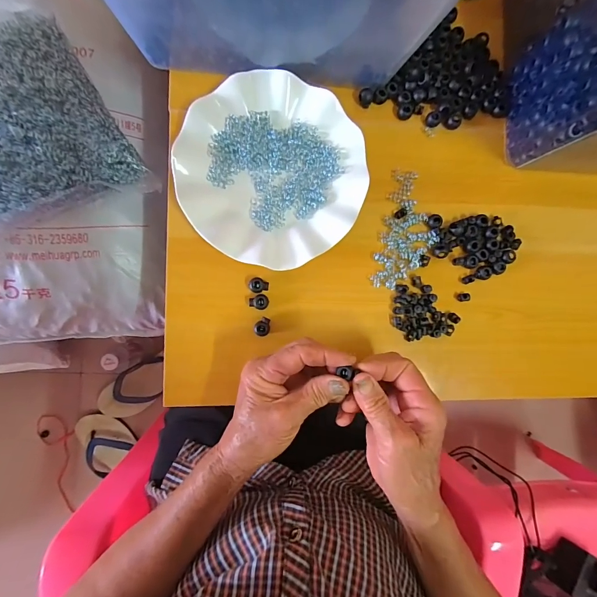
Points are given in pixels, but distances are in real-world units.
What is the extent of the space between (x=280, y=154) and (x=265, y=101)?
0.173ft

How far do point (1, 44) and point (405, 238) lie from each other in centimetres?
45.5

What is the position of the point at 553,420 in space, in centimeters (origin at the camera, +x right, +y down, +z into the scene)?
(67.7, 32.5, 89.5)

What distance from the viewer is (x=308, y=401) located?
0.280 m

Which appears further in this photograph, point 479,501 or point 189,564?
point 479,501

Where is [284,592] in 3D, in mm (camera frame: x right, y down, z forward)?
(-10, 224, 257)

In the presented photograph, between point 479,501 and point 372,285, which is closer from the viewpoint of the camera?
point 372,285

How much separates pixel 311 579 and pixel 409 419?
5.70 inches

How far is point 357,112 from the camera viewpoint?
363mm

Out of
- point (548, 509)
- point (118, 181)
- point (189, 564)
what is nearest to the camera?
point (189, 564)

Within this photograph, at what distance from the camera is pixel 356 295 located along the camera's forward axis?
0.357 metres

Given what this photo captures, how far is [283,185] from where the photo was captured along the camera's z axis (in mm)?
343

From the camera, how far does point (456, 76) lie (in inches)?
14.17

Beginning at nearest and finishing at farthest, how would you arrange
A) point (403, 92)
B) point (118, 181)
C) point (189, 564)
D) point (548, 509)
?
point (189, 564) → point (403, 92) → point (118, 181) → point (548, 509)

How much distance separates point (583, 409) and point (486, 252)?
837 mm

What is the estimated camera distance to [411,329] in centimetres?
35.7

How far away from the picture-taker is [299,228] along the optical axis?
341 mm

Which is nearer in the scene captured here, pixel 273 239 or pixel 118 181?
pixel 273 239

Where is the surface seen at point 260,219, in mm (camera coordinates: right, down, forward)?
(-38, -79, 339)

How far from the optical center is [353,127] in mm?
335

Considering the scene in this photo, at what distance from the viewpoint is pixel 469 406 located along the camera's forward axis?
0.885 metres

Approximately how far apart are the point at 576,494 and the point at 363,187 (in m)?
0.683

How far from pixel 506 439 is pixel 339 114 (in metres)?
0.934
